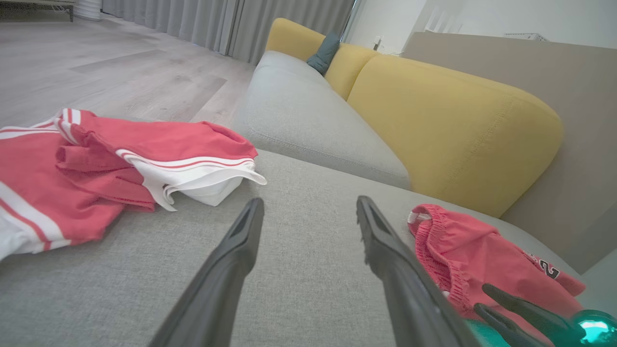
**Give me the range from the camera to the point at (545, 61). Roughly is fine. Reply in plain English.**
Seen from the camera, the point at (545, 61) lies at a depth of 78 centimeters.

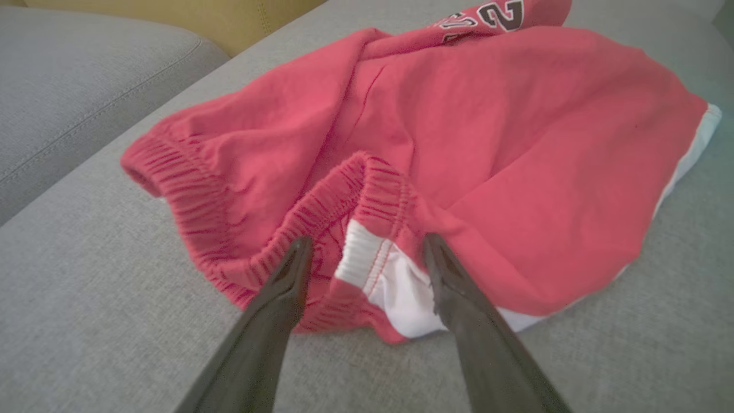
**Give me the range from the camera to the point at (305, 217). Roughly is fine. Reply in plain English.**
Seen from the camera, the point at (305, 217) lies at a depth of 10 centimeters.

